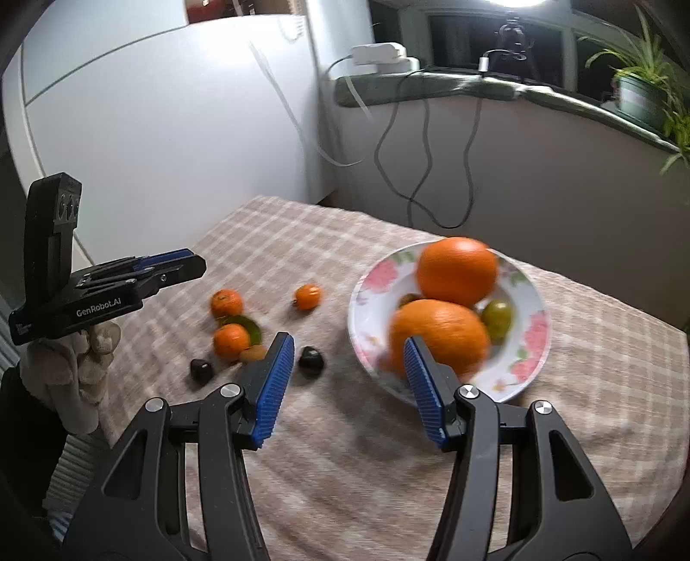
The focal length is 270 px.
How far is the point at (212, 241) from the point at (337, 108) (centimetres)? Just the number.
44.1
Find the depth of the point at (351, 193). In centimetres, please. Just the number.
73.0
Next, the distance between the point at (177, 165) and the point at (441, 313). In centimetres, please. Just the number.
46.1
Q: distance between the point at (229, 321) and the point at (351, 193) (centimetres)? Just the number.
56.7
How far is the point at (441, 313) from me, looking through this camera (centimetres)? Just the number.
15.7
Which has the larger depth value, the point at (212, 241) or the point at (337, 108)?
point at (337, 108)
